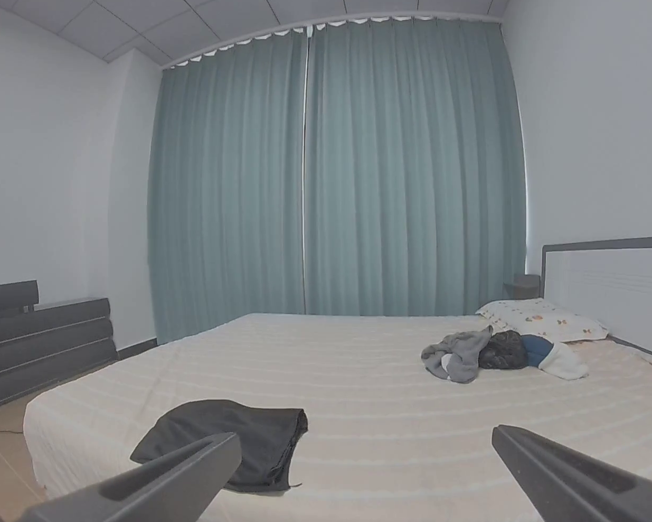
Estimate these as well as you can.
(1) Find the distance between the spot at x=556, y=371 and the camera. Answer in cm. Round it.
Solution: It's about 59 cm away.
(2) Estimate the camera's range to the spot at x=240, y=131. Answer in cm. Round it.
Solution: I'd say 226 cm.
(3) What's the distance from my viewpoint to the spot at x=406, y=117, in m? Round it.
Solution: Somewhere near 1.93 m.
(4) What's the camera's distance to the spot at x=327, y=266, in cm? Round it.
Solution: The spot at x=327, y=266 sits about 208 cm away.
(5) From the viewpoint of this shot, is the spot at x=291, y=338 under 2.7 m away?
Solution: Yes.
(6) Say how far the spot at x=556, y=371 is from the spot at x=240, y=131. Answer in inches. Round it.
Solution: Roughly 103 in in a straight line.
